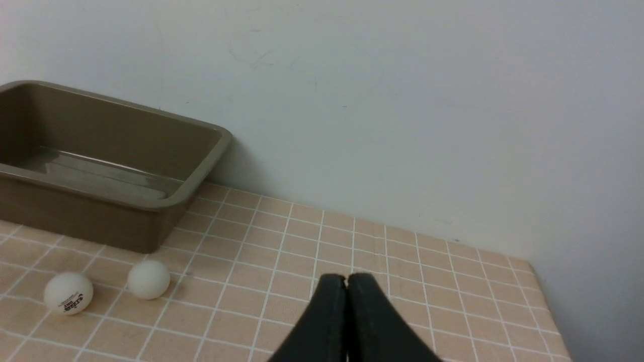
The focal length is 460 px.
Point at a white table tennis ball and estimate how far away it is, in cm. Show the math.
Location: (68, 293)
Edge pixels: (68, 272), (68, 314)
Size in the image = 314 - 272 = 42 px
Actual size ≈ 3.8 cm
Distance = focal length · actual size / size in the image = 460 · 3.8 / 42 = 41.6 cm
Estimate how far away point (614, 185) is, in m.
0.621
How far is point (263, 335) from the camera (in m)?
0.462
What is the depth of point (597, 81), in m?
0.557
